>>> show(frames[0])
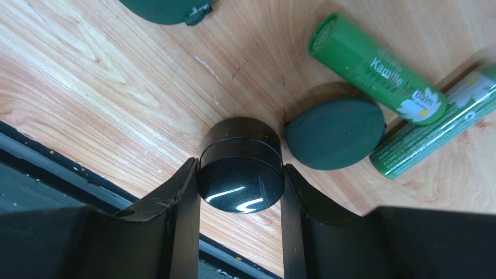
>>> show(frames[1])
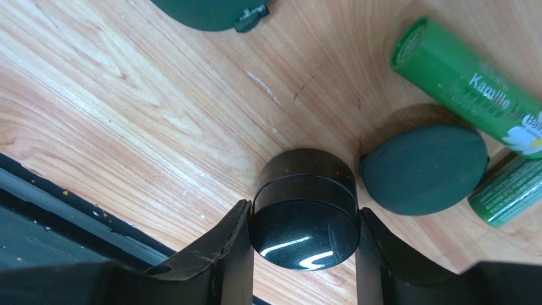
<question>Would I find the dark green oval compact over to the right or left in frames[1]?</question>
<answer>right</answer>
